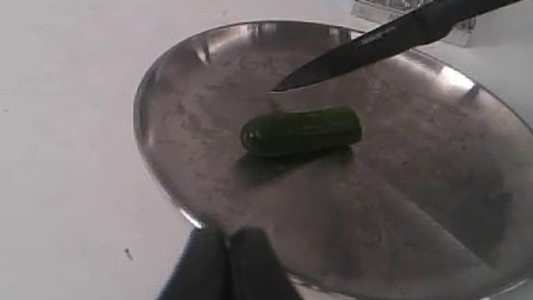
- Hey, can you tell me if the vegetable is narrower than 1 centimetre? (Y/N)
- N
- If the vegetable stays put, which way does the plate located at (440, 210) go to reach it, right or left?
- left
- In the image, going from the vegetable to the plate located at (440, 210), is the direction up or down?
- down
